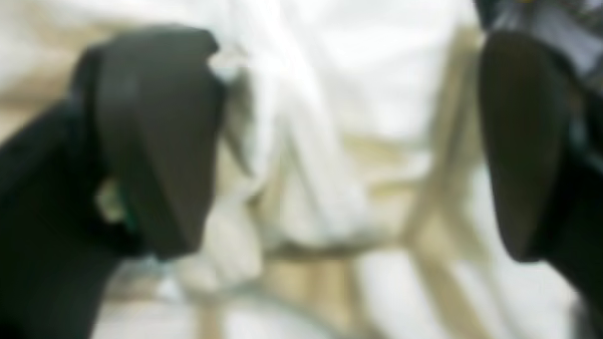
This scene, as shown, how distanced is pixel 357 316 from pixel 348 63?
0.188 ft

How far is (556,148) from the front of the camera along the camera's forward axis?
7.4 centimetres

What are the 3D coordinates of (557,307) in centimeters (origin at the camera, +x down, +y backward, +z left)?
(3.0, -12.1, -5.7)

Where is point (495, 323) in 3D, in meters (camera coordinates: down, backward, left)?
(0.034, -0.122, -0.043)

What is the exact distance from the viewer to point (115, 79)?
79 mm

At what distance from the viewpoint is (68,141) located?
80 millimetres

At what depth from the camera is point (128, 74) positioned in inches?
3.11

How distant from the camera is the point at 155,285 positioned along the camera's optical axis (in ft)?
0.423

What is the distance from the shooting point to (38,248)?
75 mm

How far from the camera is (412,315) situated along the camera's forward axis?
123 millimetres

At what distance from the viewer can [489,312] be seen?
122 millimetres

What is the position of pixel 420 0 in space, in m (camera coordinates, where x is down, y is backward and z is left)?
(-0.034, -0.105, -0.024)

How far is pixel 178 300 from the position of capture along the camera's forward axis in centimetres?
12.9
